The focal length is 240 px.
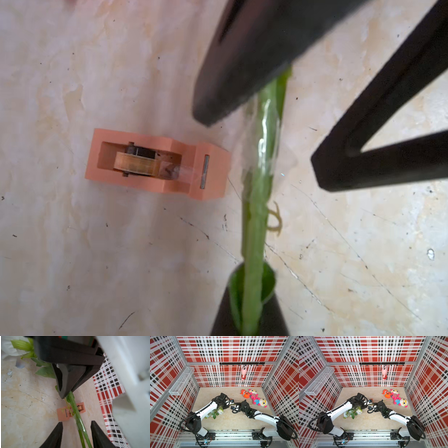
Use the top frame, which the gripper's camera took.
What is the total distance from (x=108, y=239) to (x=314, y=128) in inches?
9.57

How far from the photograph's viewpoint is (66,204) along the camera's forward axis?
30.4cm

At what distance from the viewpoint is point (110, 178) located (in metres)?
0.221

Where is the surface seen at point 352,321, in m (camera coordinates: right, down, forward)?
(0.111, 0.122, 0.207)

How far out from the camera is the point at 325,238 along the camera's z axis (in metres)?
0.217

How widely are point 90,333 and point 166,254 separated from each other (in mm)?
115

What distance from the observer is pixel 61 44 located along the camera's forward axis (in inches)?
12.74

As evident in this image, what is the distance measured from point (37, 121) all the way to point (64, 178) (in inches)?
3.22

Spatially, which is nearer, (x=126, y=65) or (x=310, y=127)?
(x=310, y=127)

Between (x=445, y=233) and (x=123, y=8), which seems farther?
(x=123, y=8)

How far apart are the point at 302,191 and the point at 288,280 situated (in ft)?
0.250

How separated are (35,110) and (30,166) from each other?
6.6 cm

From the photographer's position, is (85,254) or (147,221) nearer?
(147,221)

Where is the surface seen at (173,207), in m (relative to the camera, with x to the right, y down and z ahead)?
(-0.050, 0.038, 0.263)

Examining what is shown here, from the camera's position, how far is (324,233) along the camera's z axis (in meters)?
0.217

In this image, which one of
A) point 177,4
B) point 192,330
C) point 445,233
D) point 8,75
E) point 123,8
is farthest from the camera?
point 8,75

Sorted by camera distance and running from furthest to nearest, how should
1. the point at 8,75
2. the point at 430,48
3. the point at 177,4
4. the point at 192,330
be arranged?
1. the point at 8,75
2. the point at 177,4
3. the point at 192,330
4. the point at 430,48

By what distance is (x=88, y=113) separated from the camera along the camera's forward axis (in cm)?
30.3

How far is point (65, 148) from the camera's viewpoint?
1.016 ft

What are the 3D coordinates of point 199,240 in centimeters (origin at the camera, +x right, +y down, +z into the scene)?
(-2.3, 6.7, 25.2)

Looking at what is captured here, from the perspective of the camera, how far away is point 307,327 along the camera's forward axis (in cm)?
21.8

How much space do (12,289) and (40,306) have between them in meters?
0.044

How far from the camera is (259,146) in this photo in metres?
0.067
